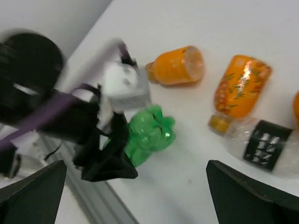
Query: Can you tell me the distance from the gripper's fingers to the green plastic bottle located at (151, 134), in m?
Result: The straight-line distance between the gripper tips and the green plastic bottle located at (151, 134) is 0.155 metres.
